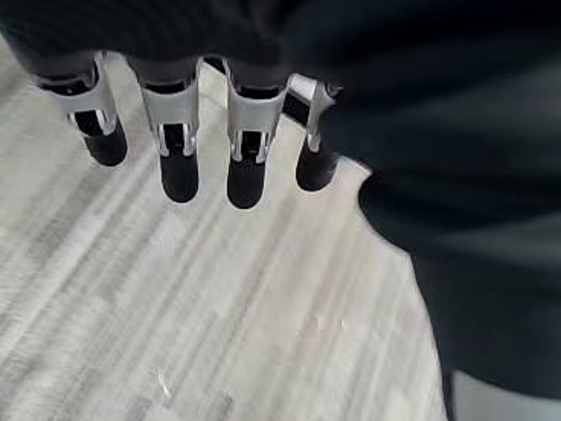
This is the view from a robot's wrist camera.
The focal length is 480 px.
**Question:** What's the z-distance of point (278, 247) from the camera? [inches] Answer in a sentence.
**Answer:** Point (278, 247) has a depth from the camera of 29.4 in.

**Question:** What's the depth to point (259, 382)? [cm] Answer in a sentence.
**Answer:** Relative to the camera, point (259, 382) sits at a depth of 64.3 cm.

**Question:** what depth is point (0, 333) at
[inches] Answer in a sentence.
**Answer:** The range from the camera to point (0, 333) is 20.7 in.

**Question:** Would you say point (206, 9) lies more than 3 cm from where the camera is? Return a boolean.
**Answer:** True

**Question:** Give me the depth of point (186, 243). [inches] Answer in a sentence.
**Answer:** Point (186, 243) sits 26.9 in from the camera.

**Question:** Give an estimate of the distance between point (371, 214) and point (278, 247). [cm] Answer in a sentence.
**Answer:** Between point (371, 214) and point (278, 247), the distance is 67.6 cm.

